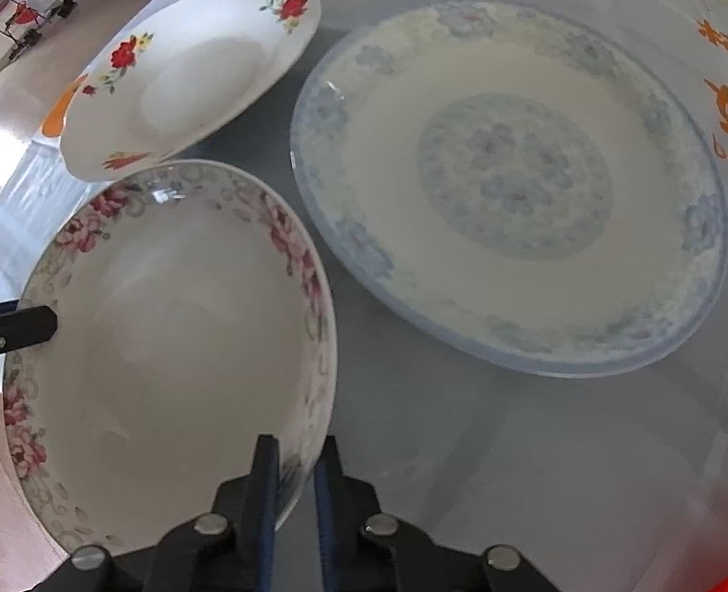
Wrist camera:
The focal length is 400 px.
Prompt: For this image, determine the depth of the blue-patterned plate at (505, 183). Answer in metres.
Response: approx. 0.148 metres

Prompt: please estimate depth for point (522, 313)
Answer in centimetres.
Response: approx. 12.9 centimetres

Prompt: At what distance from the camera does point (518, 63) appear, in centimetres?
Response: approx. 16.0 centimetres

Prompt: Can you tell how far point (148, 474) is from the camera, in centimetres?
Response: approx. 13.4 centimetres

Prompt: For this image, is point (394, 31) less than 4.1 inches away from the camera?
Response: no

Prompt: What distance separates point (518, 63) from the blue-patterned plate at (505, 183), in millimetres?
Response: approx. 73 millimetres

